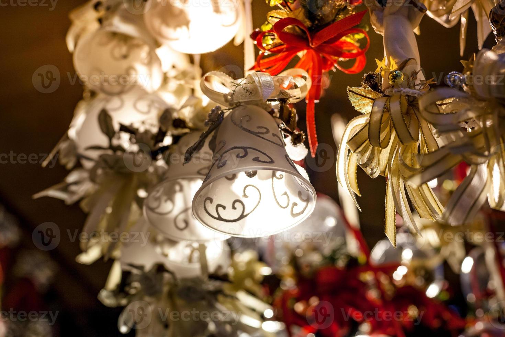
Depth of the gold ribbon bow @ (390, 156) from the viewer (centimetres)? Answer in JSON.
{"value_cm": 41.5}

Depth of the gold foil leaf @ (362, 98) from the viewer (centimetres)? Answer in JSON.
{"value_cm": 41.5}

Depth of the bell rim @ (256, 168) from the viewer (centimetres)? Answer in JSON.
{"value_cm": 42.9}

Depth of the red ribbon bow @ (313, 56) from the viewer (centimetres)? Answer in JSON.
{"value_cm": 48.9}

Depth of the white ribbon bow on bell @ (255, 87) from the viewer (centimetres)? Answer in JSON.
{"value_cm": 45.1}

